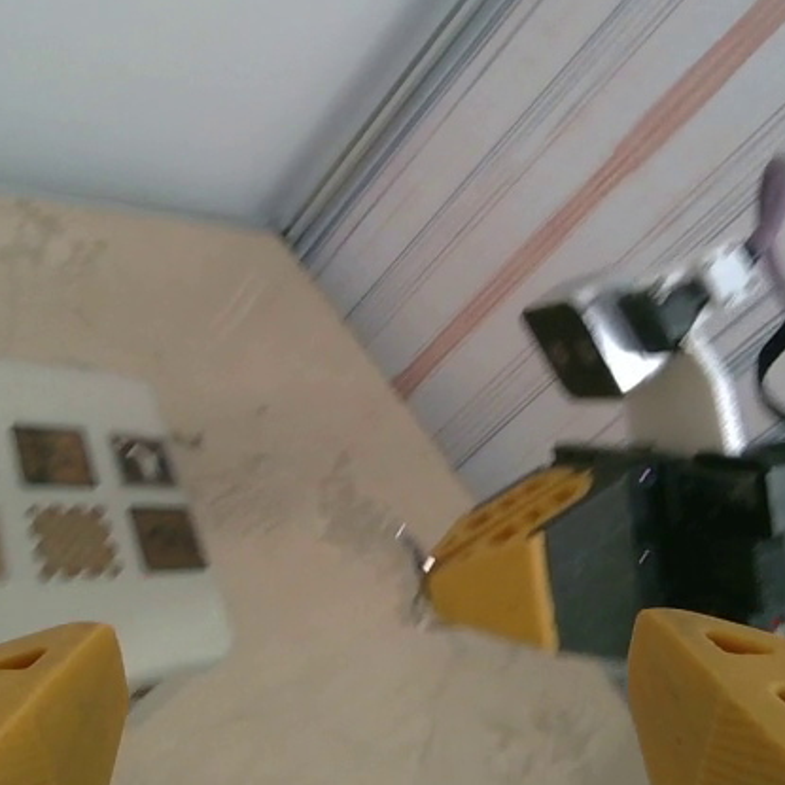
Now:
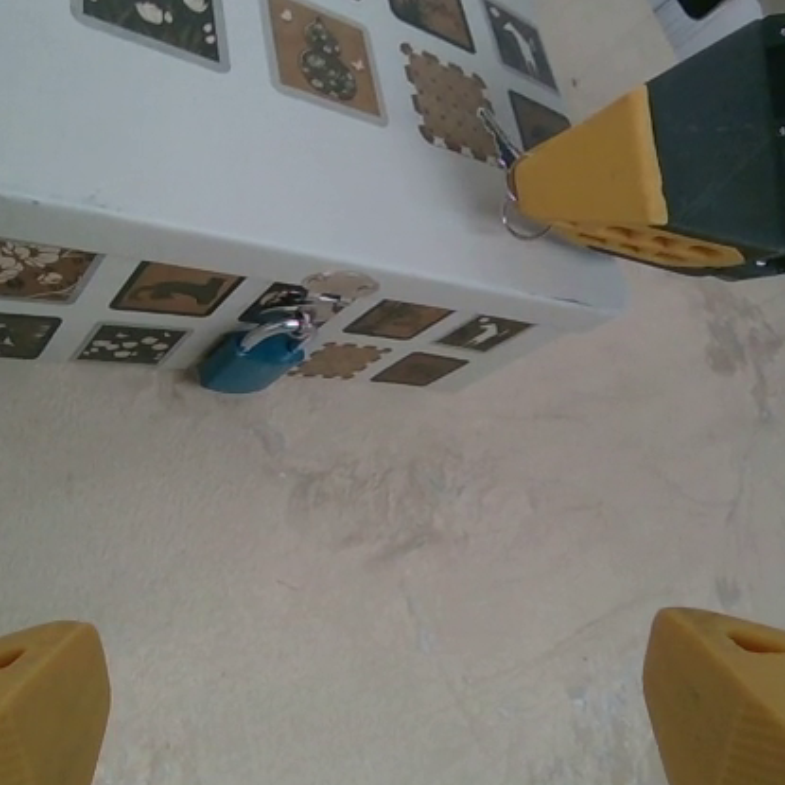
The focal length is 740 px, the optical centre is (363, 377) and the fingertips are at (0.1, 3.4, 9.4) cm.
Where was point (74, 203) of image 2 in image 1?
out of view
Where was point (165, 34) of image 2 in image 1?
out of view
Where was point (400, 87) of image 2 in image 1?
[24, 545]
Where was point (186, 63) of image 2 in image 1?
out of view
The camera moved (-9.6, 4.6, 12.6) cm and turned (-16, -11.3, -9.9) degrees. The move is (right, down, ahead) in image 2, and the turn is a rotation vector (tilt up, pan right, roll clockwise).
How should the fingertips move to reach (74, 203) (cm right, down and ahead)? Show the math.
Same point in image 1: out of view, so can't triangulate
Estimated depth ≈ 14.5 cm
Right of the camera = (x − centre x) × depth / focal length = (74 − 363) × 14.5 / 740 = -5.7 cm
Down from the camera = (y − centre y) × depth / focal length = (203 − 377) × 14.5 / 740 = -3.4 cm
Offset = (right, down, depth) − fingertips = (-5.7, -3.4, 14.5) − (0.1, 3.4, 9.4) = (-5.8, -6.8, 5.1) cm
Would closing now pinch that exact spot? no
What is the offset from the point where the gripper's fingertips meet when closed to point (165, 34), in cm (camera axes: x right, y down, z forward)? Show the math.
Same point in image 1: out of view, so can't triangulate
Estimated depth ≈ 17.4 cm
Right of the camera = (x − centre x) × depth / focal length = (165 − 363) × 17.4 / 740 = -4.7 cm
Down from the camera = (y − centre y) × depth / focal length = (34 − 377) × 17.4 / 740 = -8.1 cm
Offset = (right, down, depth) − fingertips = (-4.7, -8.1, 17.4) − (0.1, 3.4, 9.4) = (-4.8, -11.5, 8.0) cm
Would closing now pinch that exact spot? no
